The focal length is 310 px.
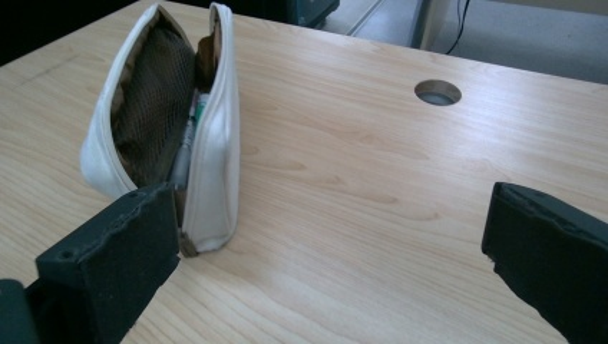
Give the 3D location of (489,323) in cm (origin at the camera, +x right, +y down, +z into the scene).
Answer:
(11.5, 9.3, 19.1)

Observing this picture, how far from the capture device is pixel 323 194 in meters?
0.261

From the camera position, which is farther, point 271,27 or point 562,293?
point 271,27

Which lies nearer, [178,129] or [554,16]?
[178,129]

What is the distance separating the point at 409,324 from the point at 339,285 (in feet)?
0.160

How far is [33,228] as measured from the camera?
0.253 metres

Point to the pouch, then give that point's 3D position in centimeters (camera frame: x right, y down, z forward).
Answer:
(218, 135), at (-4.6, -2.0, 17.0)

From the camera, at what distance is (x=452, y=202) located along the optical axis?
0.249m

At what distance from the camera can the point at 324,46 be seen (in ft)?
1.390

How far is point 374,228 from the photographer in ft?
0.779

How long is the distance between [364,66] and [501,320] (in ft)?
0.979

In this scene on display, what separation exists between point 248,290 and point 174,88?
0.175 m

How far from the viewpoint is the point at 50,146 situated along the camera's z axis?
0.317m

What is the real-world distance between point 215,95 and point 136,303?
0.133 meters

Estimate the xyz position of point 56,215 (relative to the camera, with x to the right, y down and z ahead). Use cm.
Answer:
(-20.8, 3.7, 26.0)

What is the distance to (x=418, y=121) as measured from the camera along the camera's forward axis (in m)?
0.315

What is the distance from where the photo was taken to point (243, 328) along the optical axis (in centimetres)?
19.6

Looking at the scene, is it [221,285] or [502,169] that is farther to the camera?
[502,169]
